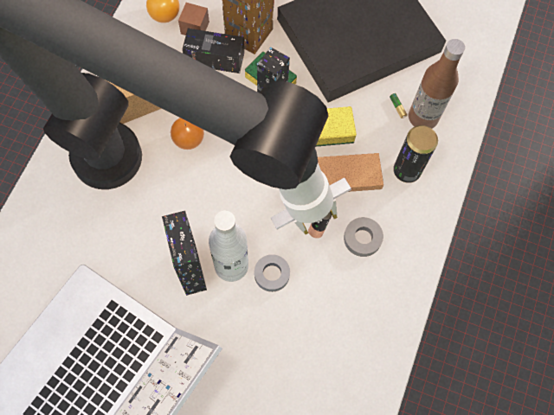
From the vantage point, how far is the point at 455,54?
107.7 cm

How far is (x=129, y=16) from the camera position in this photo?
1366mm

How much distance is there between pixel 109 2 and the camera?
2228 millimetres

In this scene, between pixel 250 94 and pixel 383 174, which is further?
pixel 383 174

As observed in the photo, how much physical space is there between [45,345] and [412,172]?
27.23 inches

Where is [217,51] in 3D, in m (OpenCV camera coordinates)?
(-0.112, -0.295, 1.276)

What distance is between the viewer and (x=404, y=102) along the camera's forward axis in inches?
51.47

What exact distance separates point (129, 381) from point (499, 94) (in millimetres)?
1538

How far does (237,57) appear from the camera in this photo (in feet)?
4.174

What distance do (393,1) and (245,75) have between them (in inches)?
13.07

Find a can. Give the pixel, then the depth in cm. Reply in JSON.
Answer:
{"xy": [415, 153], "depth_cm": 113.2}

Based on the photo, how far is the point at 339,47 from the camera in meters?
1.299

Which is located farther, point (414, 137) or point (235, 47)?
point (235, 47)

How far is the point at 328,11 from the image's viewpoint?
1.329 m

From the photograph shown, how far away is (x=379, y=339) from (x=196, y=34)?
26.01 inches

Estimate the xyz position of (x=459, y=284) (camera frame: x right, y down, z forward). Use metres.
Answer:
(0.515, 0.219, 1.907)

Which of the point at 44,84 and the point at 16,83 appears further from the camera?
the point at 16,83

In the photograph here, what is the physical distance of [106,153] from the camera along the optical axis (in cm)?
115.8
